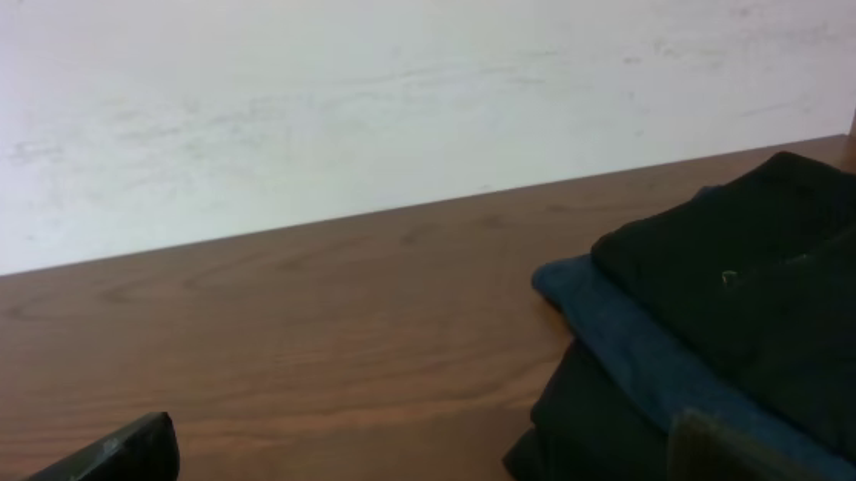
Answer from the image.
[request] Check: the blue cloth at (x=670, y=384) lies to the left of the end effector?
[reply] No
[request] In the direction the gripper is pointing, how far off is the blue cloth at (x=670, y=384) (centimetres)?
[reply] 15.1
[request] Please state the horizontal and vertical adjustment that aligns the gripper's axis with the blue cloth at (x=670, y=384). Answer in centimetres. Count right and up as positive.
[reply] (13.8, -10.1)
